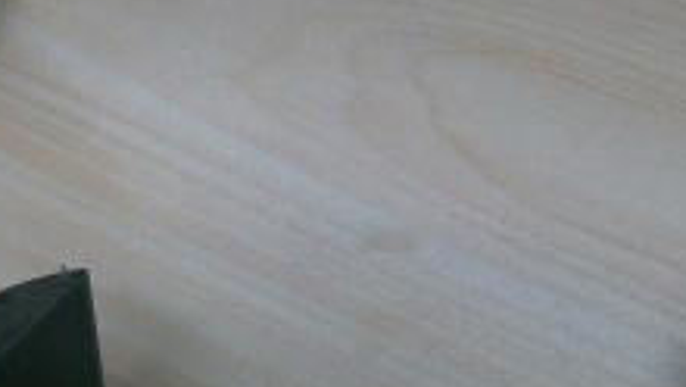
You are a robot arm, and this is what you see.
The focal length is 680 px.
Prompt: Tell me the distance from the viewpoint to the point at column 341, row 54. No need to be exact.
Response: 5 in

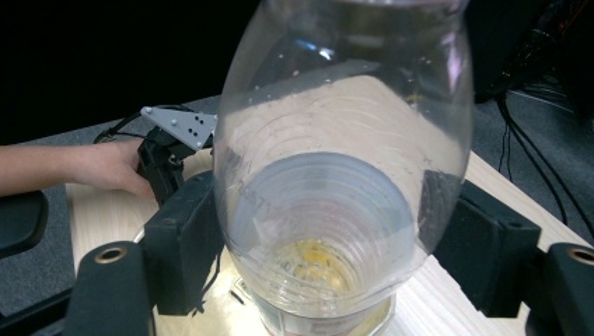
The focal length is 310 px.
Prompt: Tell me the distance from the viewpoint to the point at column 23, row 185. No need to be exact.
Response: 13 in

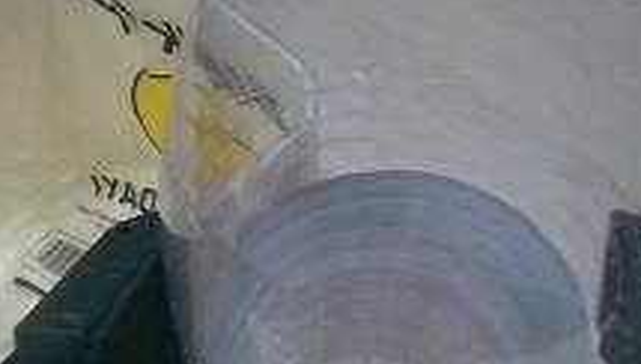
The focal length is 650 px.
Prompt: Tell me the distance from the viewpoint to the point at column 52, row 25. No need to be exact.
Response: 11 in

